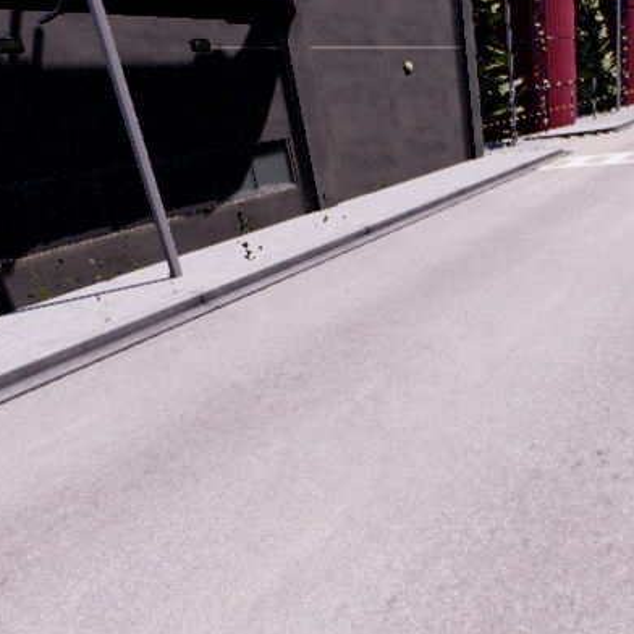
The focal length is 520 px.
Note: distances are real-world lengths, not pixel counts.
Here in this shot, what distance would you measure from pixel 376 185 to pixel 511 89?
14342 mm

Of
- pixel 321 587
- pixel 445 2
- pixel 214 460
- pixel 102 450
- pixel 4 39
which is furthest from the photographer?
pixel 445 2

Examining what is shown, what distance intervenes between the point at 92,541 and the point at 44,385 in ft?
13.4

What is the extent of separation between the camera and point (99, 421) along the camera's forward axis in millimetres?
6332

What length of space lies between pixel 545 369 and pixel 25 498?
17.0 feet

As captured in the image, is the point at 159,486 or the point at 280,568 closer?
the point at 280,568

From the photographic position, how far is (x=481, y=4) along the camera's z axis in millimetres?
28823

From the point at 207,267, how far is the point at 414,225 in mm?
5376

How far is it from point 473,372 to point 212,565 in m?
3.18

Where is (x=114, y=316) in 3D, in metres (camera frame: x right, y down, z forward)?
(-3.49, -0.02, 9.56)

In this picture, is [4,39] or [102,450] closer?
[102,450]

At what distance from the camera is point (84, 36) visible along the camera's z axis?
38.8 ft

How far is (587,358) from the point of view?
206 inches

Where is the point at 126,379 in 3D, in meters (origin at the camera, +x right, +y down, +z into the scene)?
(-2.52, 0.84, 7.38)

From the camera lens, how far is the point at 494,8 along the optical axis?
96.7 feet

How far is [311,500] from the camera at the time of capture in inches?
163

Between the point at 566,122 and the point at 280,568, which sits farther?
the point at 566,122

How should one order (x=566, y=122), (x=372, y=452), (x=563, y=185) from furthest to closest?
(x=566, y=122) > (x=563, y=185) > (x=372, y=452)

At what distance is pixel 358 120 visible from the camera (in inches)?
717

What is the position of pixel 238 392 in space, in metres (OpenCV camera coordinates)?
(-0.89, 0.89, 6.27)

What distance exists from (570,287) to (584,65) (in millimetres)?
48569

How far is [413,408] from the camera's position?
5.08m

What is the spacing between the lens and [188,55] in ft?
44.4
